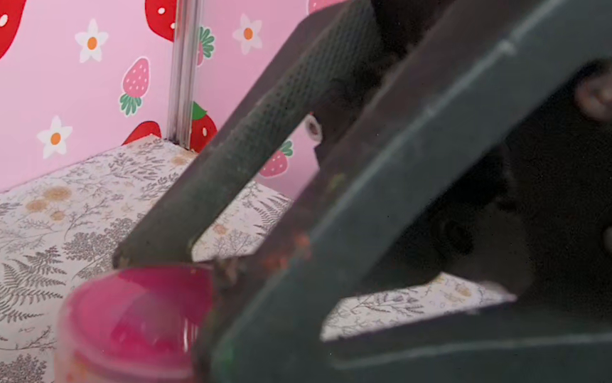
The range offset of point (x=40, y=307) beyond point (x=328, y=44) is 0.36 m.
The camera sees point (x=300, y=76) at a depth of 0.11 m.
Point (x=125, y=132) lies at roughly 0.82 m from the camera.
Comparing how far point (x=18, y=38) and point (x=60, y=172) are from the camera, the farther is point (x=60, y=172).
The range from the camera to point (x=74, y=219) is 0.61 m.
